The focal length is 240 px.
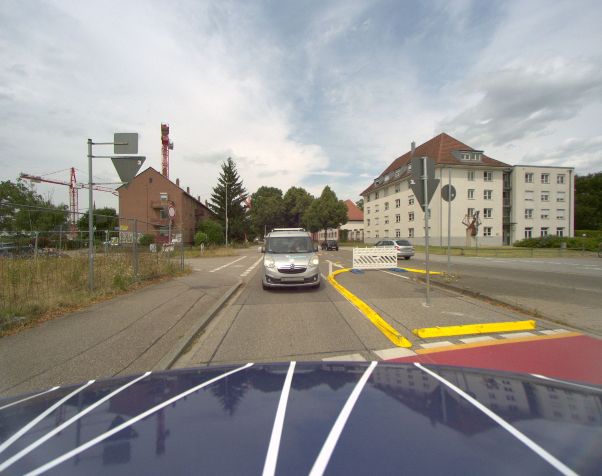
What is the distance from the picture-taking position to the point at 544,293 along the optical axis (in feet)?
21.0

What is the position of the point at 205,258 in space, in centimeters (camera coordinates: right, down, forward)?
(-850, 182, 2093)

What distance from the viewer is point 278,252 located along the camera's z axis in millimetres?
8820

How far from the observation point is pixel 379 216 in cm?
5066

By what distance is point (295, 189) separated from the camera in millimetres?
73406

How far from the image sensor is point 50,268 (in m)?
5.92

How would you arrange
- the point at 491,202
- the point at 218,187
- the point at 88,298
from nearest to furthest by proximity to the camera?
1. the point at 88,298
2. the point at 491,202
3. the point at 218,187

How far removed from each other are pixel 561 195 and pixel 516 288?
4758 centimetres

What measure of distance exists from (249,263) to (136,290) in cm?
999

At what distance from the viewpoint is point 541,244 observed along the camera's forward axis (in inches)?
1203

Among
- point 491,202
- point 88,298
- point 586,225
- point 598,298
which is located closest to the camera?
point 88,298

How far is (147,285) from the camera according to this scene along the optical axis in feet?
24.1

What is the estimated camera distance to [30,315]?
3982 mm

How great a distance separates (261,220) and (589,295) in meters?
57.9

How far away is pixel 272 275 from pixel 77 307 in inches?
167

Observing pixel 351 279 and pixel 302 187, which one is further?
pixel 302 187

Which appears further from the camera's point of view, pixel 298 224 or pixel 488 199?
pixel 298 224

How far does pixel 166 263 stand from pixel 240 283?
312cm

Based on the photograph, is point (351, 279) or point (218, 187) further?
point (218, 187)

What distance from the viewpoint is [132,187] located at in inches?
1463

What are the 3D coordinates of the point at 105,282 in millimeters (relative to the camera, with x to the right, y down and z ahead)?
(-5000, 1144, 5956)

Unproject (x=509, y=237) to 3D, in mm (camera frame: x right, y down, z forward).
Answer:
(31842, -93, 38051)

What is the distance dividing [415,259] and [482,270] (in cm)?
526
